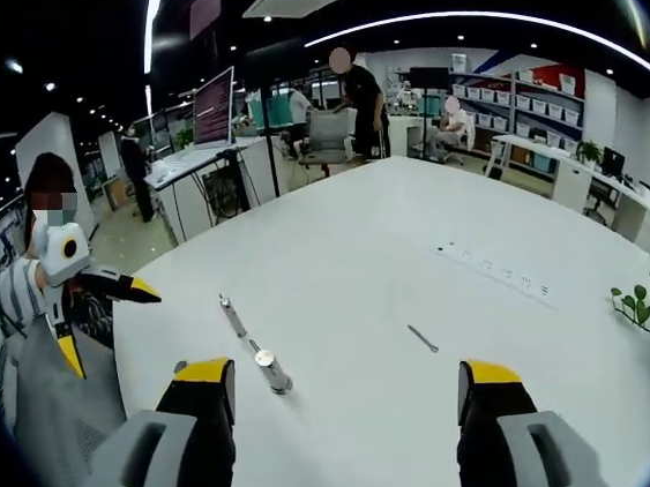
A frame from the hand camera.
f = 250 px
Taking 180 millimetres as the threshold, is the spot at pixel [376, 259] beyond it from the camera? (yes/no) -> yes
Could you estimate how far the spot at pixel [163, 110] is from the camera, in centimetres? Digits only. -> 374.3
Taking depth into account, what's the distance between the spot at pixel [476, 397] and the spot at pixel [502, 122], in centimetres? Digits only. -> 523.0
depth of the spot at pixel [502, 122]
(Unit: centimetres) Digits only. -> 335.1
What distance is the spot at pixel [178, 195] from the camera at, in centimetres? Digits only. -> 172.7
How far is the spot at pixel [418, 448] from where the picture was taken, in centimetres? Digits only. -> 15.8
